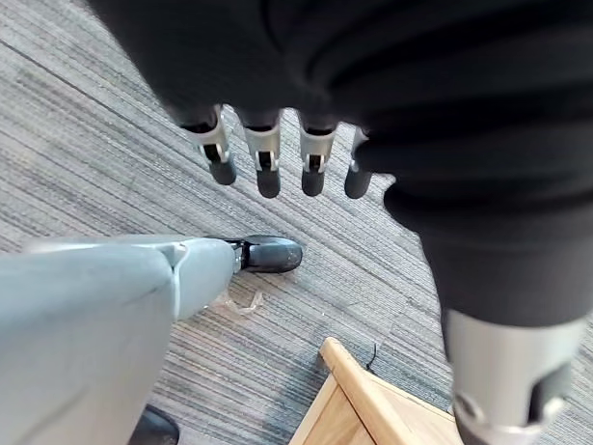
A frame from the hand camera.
lens-to-point at (123,377) distance: 14 cm.
less depth (the point at (17,294) vs the point at (565,340)): The point at (565,340).
measured depth of the point at (125,316): 14 cm.
the point at (351,390) or the point at (534,380) farther away: The point at (351,390).
the point at (67,377) distance from lens: 11 cm.
the point at (67,377)–the point at (565,340) distance: 15 cm.
real distance the point at (534,380) to the point at (125,316): 15 cm.
